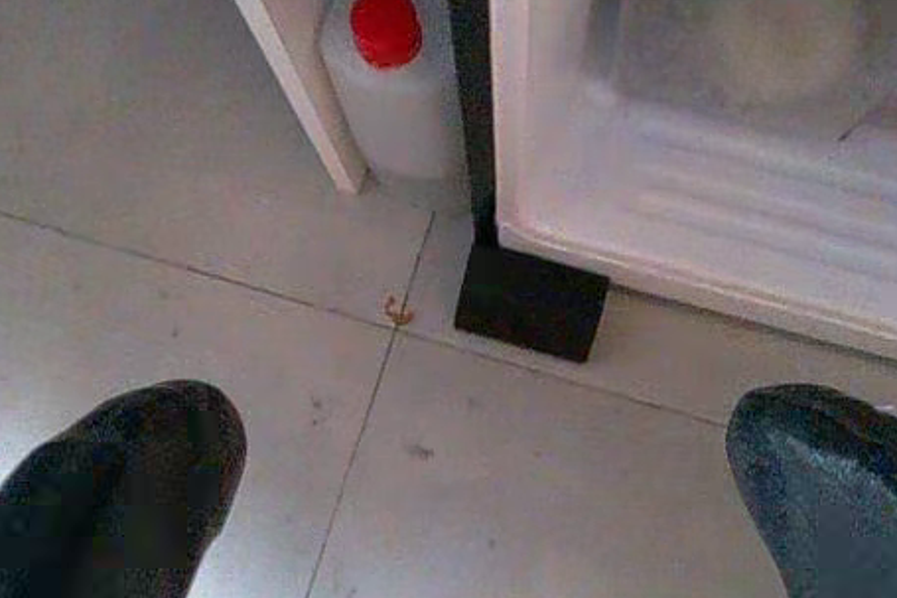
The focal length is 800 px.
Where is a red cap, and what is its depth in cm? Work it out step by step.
Location: (387, 52)
Edges: (351, 37), (419, 17)
Span in pixels = sqrt((419 - 351)^2 + (37 - 17)^2) = 71 px
Real span ≈ 4.0 cm
Depth = focal length * real span / span in pixels = 800 * 4.0 / 71 = 45.1 cm
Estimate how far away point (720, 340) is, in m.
0.594
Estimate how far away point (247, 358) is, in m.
0.645
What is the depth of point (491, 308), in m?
0.617
